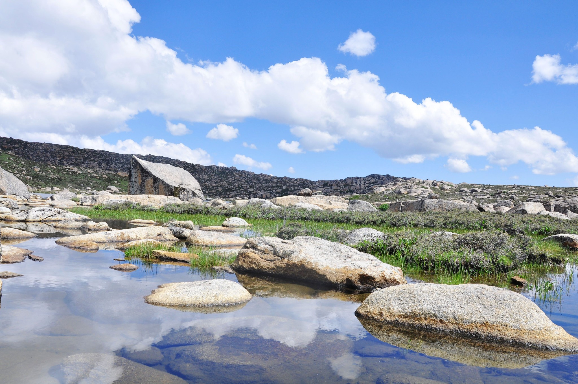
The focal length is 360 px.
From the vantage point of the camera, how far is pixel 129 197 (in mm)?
24734

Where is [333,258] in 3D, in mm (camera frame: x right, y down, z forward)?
(843, 1269, 6855)

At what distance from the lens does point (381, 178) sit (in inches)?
2729

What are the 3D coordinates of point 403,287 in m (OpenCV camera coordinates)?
(1.66, 1.38, 5.20)

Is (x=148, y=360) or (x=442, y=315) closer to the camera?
(x=148, y=360)

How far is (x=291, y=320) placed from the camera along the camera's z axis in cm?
455

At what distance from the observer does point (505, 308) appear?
4.56 metres

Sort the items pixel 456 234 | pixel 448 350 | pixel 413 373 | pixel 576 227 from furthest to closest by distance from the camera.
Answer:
pixel 576 227 > pixel 456 234 > pixel 448 350 > pixel 413 373

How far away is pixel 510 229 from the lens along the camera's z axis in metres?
15.6

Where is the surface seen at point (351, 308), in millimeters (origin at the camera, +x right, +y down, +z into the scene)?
(917, 1707, 5266)

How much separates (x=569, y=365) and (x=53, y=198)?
33.1 metres

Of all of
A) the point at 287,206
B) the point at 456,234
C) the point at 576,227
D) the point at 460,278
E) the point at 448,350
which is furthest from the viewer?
the point at 287,206

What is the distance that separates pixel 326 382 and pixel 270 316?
1654 millimetres

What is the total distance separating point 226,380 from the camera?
308cm

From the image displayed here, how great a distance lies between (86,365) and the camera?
321 centimetres

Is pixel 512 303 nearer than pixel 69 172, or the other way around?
pixel 512 303

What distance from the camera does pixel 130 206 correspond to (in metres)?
22.7

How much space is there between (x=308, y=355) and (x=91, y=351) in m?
2.09

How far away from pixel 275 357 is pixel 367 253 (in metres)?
4.11

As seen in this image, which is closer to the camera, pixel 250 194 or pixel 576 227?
pixel 576 227

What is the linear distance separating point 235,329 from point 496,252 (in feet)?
23.6

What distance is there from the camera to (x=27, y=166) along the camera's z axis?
5412 cm

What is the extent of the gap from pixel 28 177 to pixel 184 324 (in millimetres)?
57960
